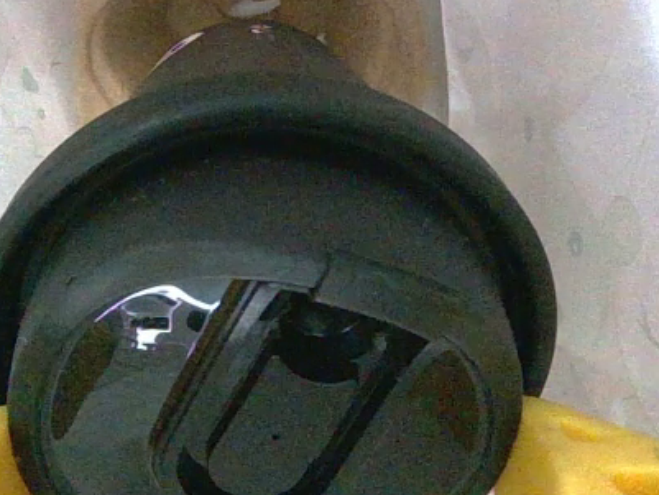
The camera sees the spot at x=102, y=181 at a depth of 7.9 cm.
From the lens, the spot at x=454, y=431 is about 8.6 cm away.
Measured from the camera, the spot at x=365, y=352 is 7.7 cm away.
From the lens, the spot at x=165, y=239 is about 7.0 cm away.
